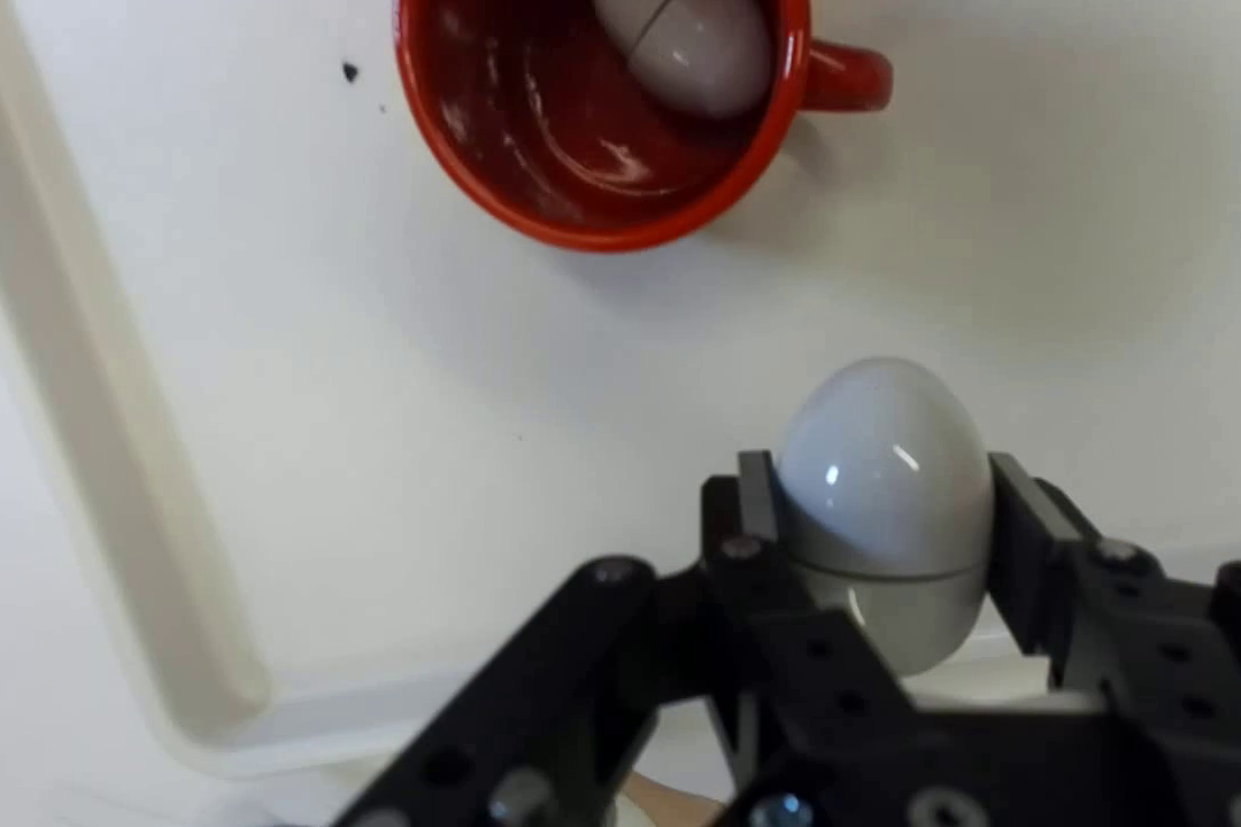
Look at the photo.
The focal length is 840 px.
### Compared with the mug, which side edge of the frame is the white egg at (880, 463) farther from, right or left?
left

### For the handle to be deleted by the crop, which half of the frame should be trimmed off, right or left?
right

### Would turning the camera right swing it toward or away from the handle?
toward

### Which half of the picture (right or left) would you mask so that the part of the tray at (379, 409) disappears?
left

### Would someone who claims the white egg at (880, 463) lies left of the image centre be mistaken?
yes

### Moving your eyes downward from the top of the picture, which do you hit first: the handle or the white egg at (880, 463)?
the handle

